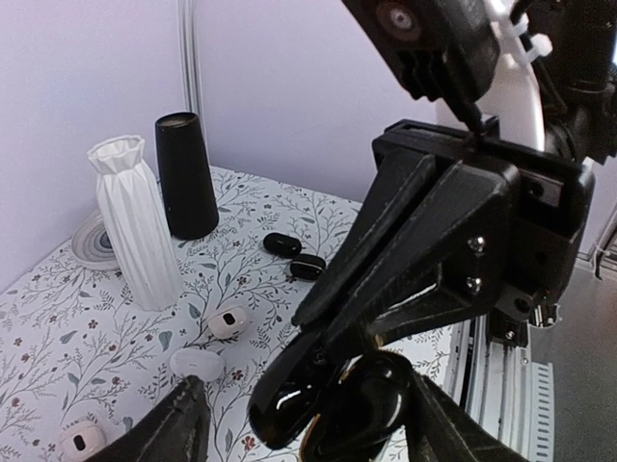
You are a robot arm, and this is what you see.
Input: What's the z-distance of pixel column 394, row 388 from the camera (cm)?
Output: 8.8 cm or so.
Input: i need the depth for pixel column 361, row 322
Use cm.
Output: 10.0 cm, roughly.
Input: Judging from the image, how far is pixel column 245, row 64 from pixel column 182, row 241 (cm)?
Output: The distance is about 41.9 cm.
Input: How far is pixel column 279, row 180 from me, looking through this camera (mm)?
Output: Around 815 mm.
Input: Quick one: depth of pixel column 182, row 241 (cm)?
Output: It's roughly 56.4 cm from the lens.
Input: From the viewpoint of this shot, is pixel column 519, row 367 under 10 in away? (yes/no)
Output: no
